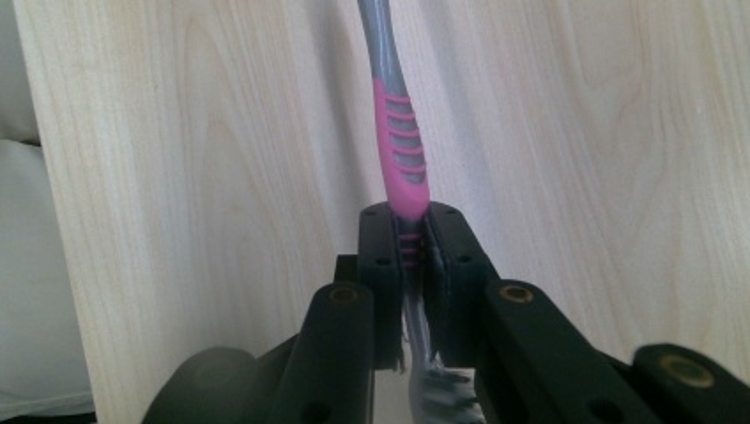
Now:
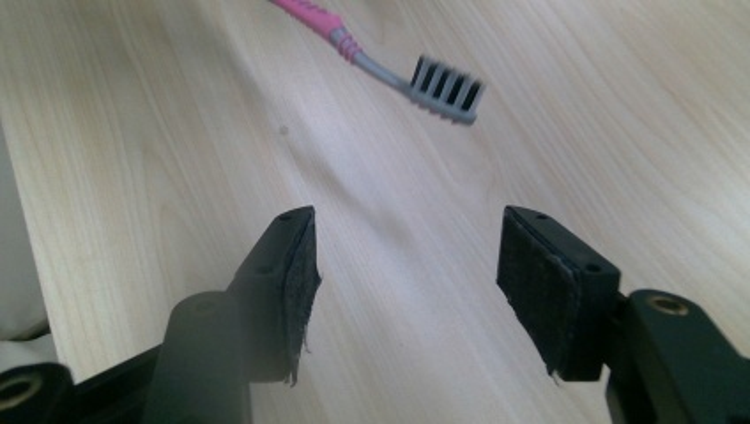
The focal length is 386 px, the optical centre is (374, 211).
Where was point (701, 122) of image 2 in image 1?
out of view
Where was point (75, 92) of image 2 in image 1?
out of view
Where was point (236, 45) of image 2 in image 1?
out of view
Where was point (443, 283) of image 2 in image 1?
[527, 210]
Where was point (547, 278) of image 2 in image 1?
on the gripper
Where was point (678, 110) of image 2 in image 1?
out of view
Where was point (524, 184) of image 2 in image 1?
[677, 108]
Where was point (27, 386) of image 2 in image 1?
on the gripper
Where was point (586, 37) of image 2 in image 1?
out of view
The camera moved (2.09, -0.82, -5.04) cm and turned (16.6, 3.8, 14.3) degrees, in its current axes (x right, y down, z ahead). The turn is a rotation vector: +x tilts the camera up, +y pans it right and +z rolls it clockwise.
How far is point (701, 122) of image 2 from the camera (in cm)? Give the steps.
Match in image 1: out of view, so can't triangulate
Depth ≈ 26.2 cm
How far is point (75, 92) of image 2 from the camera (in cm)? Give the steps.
Match in image 1: out of view, so can't triangulate
Depth ≈ 24.0 cm
